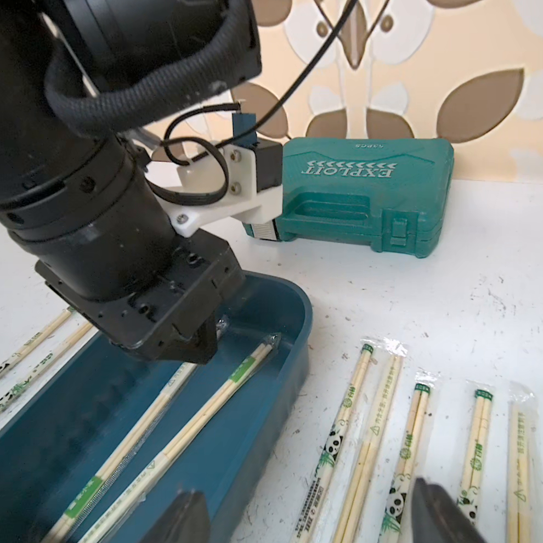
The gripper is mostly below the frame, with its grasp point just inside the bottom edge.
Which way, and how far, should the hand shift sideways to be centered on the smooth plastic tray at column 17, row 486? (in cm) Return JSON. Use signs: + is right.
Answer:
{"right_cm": -19.9}
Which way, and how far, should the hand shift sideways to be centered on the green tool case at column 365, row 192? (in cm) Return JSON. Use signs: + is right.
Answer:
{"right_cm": 7.0}
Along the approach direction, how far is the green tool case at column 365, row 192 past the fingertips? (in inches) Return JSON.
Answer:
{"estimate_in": 14.7}
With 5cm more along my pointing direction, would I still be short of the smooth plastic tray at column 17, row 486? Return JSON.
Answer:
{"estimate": true}
